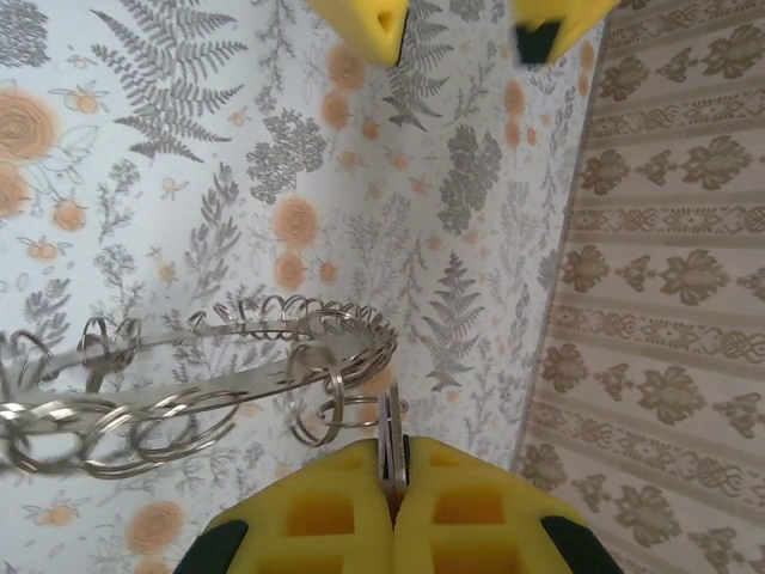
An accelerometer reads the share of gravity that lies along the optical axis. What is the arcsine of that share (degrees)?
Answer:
52
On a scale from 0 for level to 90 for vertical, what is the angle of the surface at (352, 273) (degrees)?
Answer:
0
